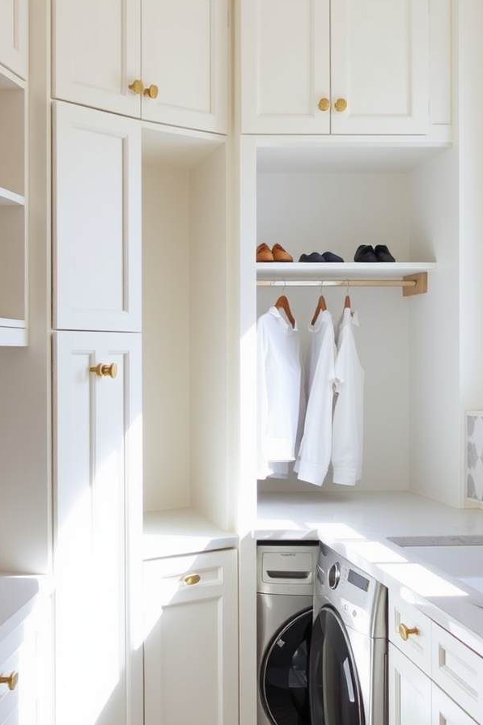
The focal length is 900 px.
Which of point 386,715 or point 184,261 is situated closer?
point 386,715

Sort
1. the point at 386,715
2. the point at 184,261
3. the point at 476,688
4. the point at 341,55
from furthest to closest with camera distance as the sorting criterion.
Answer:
the point at 184,261, the point at 341,55, the point at 386,715, the point at 476,688

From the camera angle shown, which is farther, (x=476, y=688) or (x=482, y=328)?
(x=482, y=328)

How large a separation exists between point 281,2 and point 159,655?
201 cm

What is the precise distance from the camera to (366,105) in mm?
2810

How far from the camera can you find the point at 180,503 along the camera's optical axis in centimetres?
332

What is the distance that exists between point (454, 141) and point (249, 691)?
184 centimetres

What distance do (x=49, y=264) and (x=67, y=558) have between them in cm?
79

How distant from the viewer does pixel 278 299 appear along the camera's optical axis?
3.13 meters

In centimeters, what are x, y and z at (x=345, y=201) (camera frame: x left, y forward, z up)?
(-39, 337, 60)

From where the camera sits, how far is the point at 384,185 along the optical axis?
337 cm

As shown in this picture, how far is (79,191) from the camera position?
2455 millimetres

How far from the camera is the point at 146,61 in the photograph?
2617mm

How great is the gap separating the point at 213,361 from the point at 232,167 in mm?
635

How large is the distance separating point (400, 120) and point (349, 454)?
3.61 feet

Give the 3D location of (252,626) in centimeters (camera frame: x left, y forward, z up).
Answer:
(-3, 272, -81)

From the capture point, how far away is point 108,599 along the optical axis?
2496 mm

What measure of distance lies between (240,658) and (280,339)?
1.03 meters

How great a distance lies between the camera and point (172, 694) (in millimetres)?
2643

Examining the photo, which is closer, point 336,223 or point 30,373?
point 30,373

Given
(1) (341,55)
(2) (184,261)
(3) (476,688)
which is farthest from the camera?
(2) (184,261)

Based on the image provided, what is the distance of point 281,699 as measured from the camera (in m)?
2.75

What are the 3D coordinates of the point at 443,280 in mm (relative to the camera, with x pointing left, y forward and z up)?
(-685, 3028, 277)
